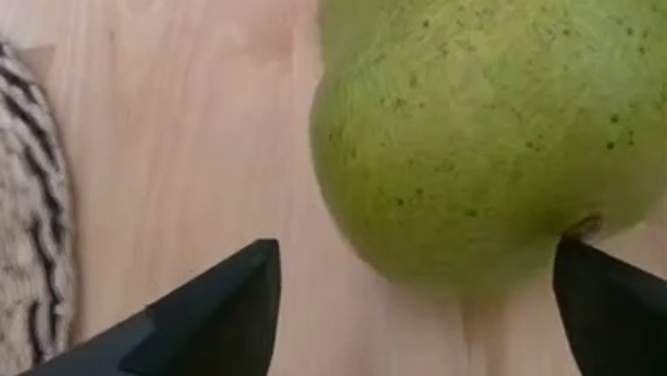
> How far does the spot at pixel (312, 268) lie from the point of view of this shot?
155 millimeters
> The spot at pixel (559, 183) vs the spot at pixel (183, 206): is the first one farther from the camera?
No
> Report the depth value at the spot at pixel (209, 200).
171 millimeters
